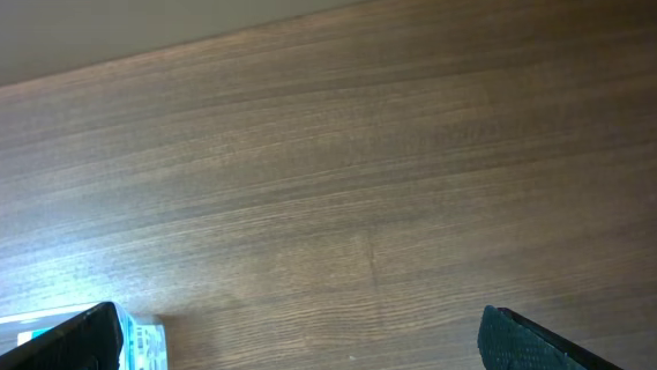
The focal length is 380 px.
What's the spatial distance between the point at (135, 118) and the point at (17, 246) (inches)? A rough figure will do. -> Roughly 7 in.
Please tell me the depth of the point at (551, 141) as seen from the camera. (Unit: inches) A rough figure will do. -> The camera is 16 in from the point at (551, 141).
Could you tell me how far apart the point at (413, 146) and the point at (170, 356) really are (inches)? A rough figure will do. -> Just about 13 in.
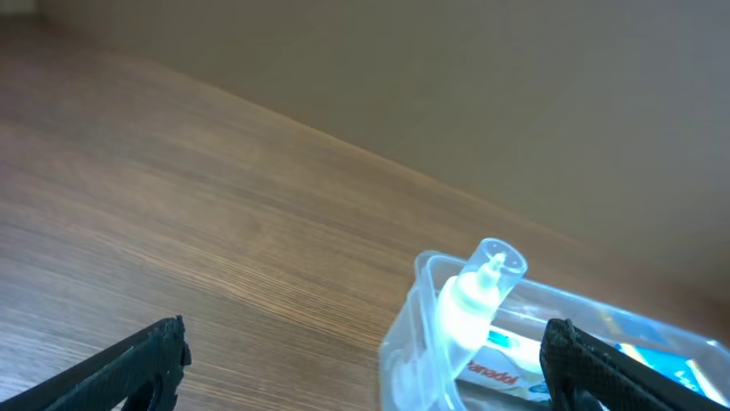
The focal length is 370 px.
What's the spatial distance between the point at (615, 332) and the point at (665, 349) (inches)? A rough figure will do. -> Roughly 2 in.
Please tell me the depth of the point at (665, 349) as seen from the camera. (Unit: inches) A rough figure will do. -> The camera is 13 in from the point at (665, 349).
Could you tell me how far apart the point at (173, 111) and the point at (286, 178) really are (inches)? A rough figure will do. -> Just about 7 in.
